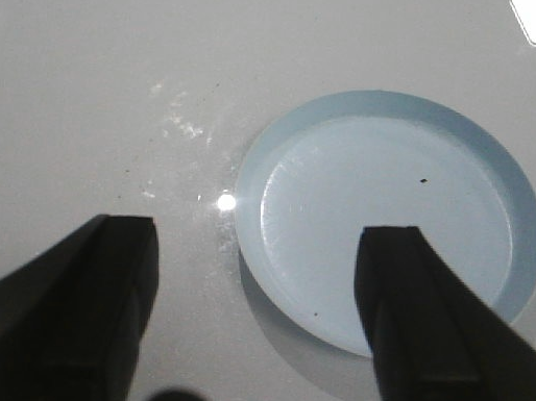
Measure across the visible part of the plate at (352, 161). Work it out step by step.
Physical size ≈ 18.5 cm
Opposite edges: (242, 251), (528, 182)
Apparent size = √((528 − 242)² + (251 − 182)²) = 294 px
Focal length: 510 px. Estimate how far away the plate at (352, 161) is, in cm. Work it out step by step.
Depth = focal length × physical size ÷ apparent size = 510 × 18.5 ÷ 294 = 32.1 cm
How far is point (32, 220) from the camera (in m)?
0.34
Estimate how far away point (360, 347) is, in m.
0.27
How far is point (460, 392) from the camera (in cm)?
7.1
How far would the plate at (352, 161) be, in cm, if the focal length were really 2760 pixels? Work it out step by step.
Depth = focal length × physical size ÷ apparent size = 2760 × 18.5 ÷ 294 = 173.7 cm
